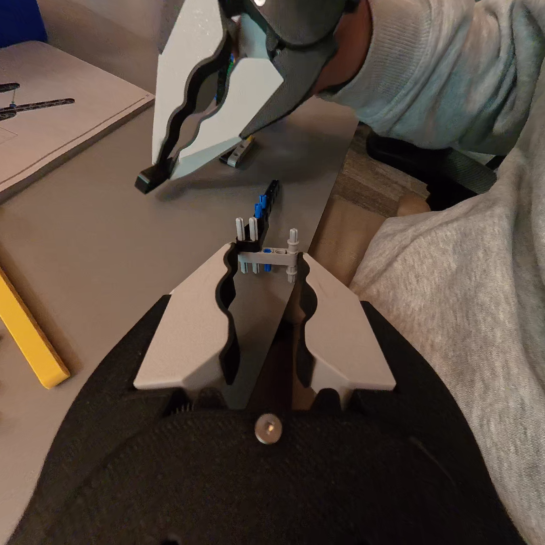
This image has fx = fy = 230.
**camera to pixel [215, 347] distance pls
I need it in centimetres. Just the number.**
7.3

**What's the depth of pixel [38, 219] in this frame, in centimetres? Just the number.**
14.3

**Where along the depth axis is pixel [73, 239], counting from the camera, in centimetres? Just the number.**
14.3

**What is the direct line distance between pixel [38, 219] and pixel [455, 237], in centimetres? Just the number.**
26.2

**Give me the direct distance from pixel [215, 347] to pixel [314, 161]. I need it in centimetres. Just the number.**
25.2

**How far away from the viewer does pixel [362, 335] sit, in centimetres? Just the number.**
7.8

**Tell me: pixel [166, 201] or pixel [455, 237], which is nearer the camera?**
pixel [455, 237]

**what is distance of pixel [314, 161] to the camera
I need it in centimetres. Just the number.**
26.2

